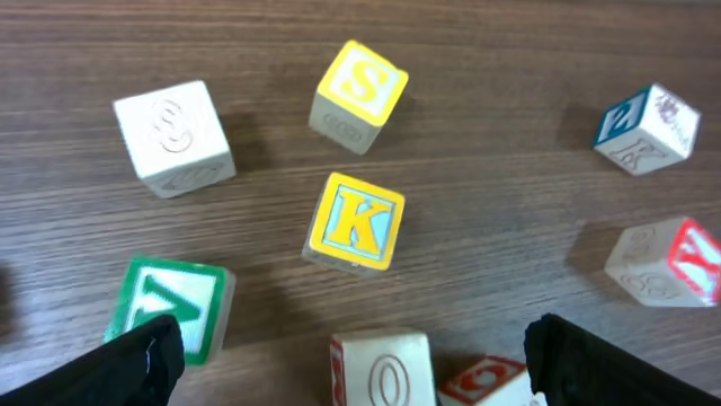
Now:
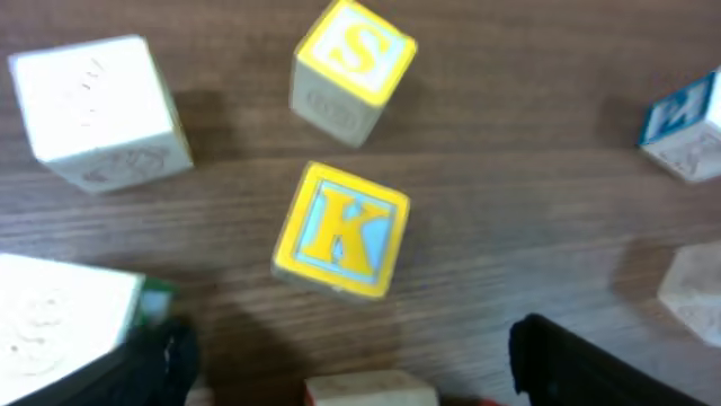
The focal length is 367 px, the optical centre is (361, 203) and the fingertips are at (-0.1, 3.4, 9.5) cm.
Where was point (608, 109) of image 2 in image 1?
[570, 116]
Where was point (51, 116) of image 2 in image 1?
[144, 145]
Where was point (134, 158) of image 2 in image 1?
[197, 172]
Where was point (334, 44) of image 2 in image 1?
[344, 79]
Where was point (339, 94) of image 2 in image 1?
[349, 117]
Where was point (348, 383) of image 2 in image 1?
[363, 333]
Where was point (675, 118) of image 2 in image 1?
[619, 124]
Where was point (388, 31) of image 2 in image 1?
[386, 66]
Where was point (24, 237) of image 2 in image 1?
[115, 232]
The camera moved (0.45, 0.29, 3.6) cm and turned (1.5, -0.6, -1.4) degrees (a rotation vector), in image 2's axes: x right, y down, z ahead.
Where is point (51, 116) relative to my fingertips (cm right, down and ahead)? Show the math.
Match in image 1: (144, 145)
Lens distortion: small
With the camera's turn undone = (144, 145) rotated by (-1.5, 0.6, 1.4) degrees = (151, 150)
Shift in x = 151 - 51 = 100 px
Pixels from centre = 151 - 361 = -210 px
Depth = (focal length * move right - pixels from centre * move ahead) / shift = (367 * 0.45 - (-210) * 3.6) / 100 = (165.15 - (-756)) / 100 = 921.15 / 100 = 9.2 cm
Right of the camera = (x - centre x) * depth / focal length = (51 - 361) * 9.2 / 367 = -7.8 cm
Down from the camera = (y - centre y) * depth / focal length = (116 - 203) * 9.2 / 367 = -2.2 cm
From the fingertips = (right, down, depth) - fingertips = (-7.8, -2.2, 9.2) - (-0.1, 3.4, 9.5) = (-7.7, -5.6, -0.3) cm
Between the fingers? no
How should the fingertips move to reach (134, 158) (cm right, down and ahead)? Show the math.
Match in image 1: (197, 172)
Lens distortion: small
With the camera's turn undone = (197, 172) rotated by (-1.5, 0.6, 1.4) degrees = (203, 178)
Shift in x = 203 - 134 = 69 px
Pixels from centre = 203 - 361 = -158 px
Depth = (focal length * move right - pixels from centre * move ahead) / shift = (367 * 0.45 - (-158) * 3.6) / 69 = (165.15 - (-568.8)) / 69 = 733.95 / 69 = 10.6 cm
Right of the camera = (x - centre x) * depth / focal length = (134 - 361) * 10.6 / 367 = -6.6 cm
Down from the camera = (y - centre y) * depth / focal length = (158 - 203) * 10.6 / 367 = -1.3 cm
From the fingertips = (right, down, depth) - fingertips = (-6.6, -1.3, 10.6) - (-0.1, 3.4, 9.5) = (-6.5, -4.7, 1.1) cm
Between the fingers? no
